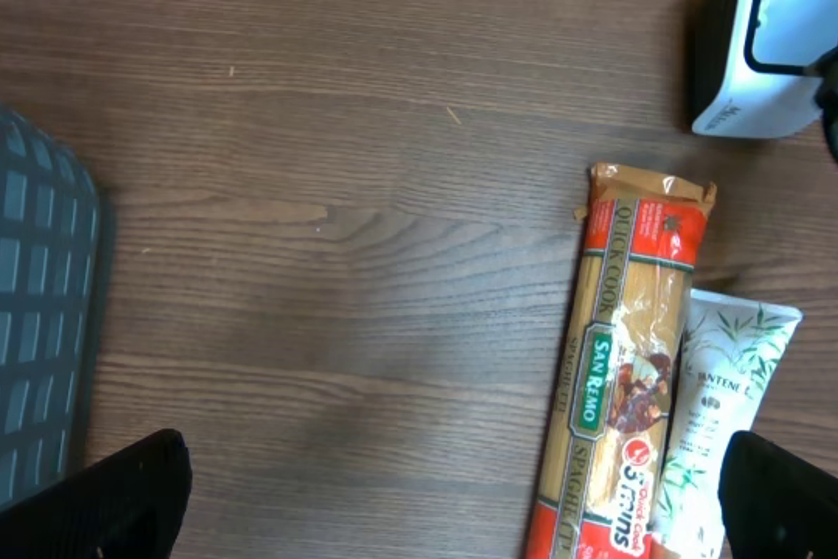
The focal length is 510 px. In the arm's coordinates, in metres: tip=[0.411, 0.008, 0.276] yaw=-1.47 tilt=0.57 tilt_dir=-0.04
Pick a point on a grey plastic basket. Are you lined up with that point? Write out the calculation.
Grey plastic basket: pixel (28, 210)
Spot straight below the gripper: (414, 365)
Error right in the picture ≈ -0.213 m
Error up in the picture ≈ 0.087 m
Picture right, in the arm's axes = (cos(yaw), sin(yaw)) = (cos(-1.47), sin(-1.47)) = (0.101, -0.995)
Picture up, in the arm's axes = (-sin(yaw), cos(yaw)) = (0.995, 0.101)
Move = error right * picture right + error up * picture up = -0.213 * (0.101, -0.995) + 0.087 * (0.995, 0.101) = (0.065, 0.221) m
Goal = tip + move = (0.411, 0.008) + (0.065, 0.221) = (0.476, 0.229) m
Distance to move = sqrt(0.065^2 + 0.221^2) = 0.230 m
Lined up (within 0.02 m)? 0.230 >= 0.02, so no
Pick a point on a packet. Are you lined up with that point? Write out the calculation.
Packet: pixel (649, 207)
Spot straight below the gripper: (414, 365)
Error right in the picture ≈ 0.166 m
Error up in the picture ≈ 0.116 m
Picture right, in the arm's axes = (cos(yaw), sin(yaw)) = (cos(-1.47), sin(-1.47)) = (0.101, -0.995)
Picture up, in the arm's axes = (-sin(yaw), cos(yaw)) = (0.995, 0.101)
Move = error right * picture right + error up * picture up = 0.166 * (0.101, -0.995) + 0.116 * (0.995, 0.101) = (0.132, -0.153) m
Goal = tip + move = (0.411, 0.008) + (0.132, -0.153) = (0.543, -0.145) m
Distance to move = sqrt(0.132^2 + (-0.153)^2) = 0.202 m
Lined up (within 0.02 m)? 0.202 >= 0.02, so no
